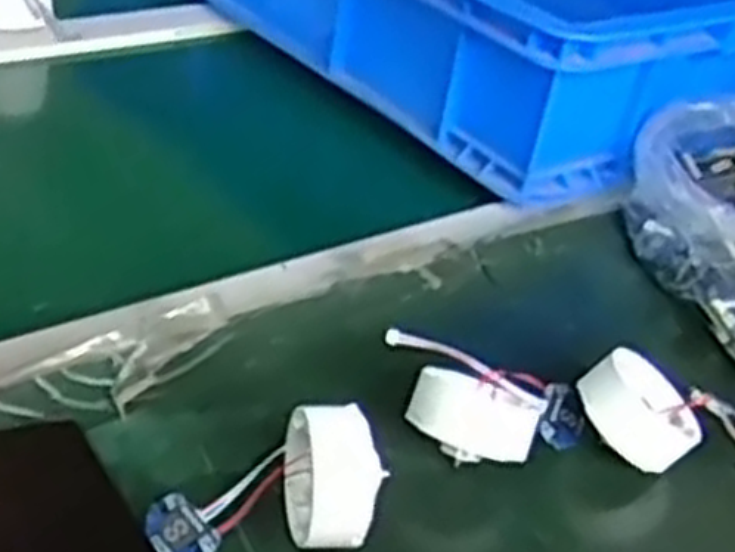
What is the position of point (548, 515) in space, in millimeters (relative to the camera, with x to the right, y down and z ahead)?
(78, 104, 508)

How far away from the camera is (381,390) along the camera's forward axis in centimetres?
51.8

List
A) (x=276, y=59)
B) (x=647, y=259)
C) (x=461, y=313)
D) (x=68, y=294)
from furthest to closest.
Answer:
1. (x=68, y=294)
2. (x=276, y=59)
3. (x=647, y=259)
4. (x=461, y=313)

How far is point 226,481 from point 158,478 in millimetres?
30

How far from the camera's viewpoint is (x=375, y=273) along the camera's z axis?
0.602m

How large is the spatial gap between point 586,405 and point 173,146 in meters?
0.541

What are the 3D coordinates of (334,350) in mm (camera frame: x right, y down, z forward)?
(-16, 35, 539)

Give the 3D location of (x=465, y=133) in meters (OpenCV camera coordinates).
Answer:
(0.061, -0.089, 0.724)

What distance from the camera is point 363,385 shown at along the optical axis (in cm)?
52.1

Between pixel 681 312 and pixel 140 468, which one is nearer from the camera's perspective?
pixel 140 468

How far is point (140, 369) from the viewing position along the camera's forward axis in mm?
503

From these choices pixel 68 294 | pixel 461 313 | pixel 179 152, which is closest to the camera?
pixel 461 313

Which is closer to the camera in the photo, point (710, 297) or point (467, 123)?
point (710, 297)

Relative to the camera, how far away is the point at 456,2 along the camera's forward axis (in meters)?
0.689

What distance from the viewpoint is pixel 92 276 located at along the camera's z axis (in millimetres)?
1065

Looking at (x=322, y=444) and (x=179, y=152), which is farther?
(x=179, y=152)

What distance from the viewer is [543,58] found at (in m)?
0.650

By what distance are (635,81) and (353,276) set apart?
0.742 feet

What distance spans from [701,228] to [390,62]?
0.233m

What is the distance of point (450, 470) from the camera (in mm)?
506

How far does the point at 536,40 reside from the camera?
2.132 ft

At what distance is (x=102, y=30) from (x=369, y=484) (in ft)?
1.643

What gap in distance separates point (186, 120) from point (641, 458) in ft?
1.804
